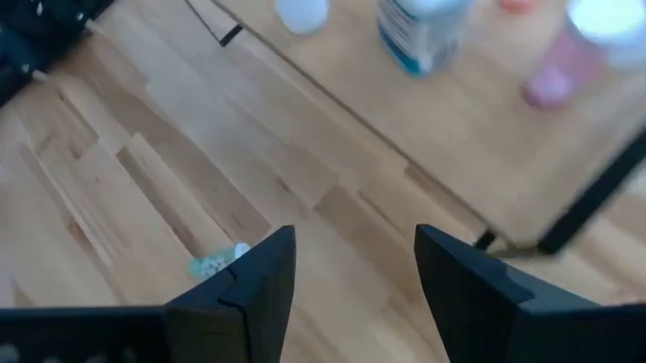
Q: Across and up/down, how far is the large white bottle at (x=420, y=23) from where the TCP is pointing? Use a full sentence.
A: Depth aside, aligning with the large white bottle at (x=420, y=23) needs a move of 34 mm to the right and 73 mm up.
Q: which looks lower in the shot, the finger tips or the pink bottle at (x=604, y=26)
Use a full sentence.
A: In the shot, the finger tips appear lower than the pink bottle at (x=604, y=26).
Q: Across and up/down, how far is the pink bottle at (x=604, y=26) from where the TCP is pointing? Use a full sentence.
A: Depth aside, aligning with the pink bottle at (x=604, y=26) needs a move of 98 mm to the right and 68 mm up.
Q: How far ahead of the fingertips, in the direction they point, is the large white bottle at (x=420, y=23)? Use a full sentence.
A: The forward distance from the fingertips along the tool axis to the large white bottle at (x=420, y=23) is 82 mm.
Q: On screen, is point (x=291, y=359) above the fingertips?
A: No.
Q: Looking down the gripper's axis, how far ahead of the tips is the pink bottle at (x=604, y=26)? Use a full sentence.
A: The along-axis distance from the fingertips to the pink bottle at (x=604, y=26) works out to 46 mm.
